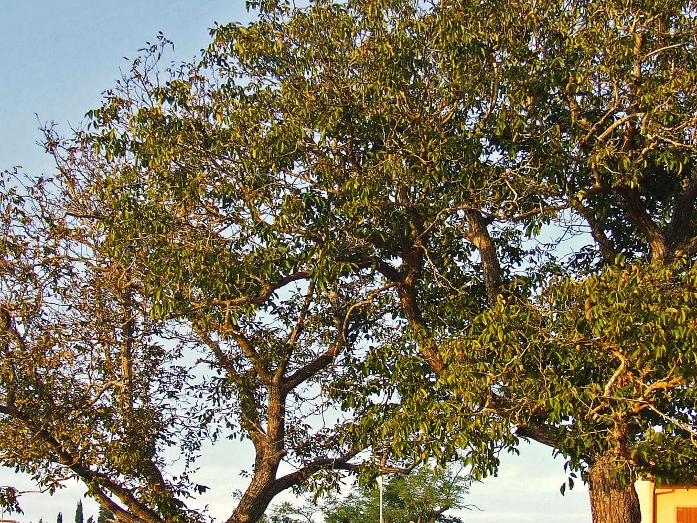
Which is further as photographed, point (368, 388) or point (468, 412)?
point (368, 388)

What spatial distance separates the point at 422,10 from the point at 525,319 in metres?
5.81

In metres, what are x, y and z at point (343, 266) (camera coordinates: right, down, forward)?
(-0.09, 0.08, 16.89)

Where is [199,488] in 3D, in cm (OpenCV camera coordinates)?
(-293, 448, 1969)

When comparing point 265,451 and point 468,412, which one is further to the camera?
point 265,451

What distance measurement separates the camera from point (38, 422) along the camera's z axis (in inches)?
729

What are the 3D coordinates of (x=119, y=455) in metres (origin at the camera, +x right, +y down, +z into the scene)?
(-4.20, 3.56, 18.37)

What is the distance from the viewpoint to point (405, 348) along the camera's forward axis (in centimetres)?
1846

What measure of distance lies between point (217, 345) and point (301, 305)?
6.11 ft

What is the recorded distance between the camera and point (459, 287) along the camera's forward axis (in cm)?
1877

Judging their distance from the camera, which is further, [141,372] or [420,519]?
[420,519]

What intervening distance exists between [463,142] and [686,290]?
14.3ft

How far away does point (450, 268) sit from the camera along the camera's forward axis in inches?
744

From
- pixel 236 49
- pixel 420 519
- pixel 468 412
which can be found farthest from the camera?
pixel 420 519

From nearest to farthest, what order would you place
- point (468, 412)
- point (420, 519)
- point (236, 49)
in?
1. point (468, 412)
2. point (236, 49)
3. point (420, 519)

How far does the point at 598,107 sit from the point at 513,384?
17.2ft

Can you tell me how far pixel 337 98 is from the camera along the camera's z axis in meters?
16.8

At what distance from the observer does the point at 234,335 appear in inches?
733

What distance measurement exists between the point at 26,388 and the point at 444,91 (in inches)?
365

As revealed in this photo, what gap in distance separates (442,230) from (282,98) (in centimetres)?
387

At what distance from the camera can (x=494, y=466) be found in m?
15.1

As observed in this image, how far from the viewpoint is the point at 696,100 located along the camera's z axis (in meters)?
15.6

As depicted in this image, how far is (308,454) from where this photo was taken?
2066 cm
